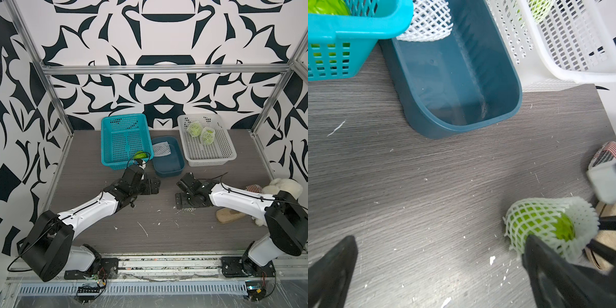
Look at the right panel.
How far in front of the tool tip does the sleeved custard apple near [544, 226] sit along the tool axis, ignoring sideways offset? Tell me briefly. 71 millimeters.
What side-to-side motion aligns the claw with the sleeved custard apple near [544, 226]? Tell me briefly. From here, 119 millimeters to the right.
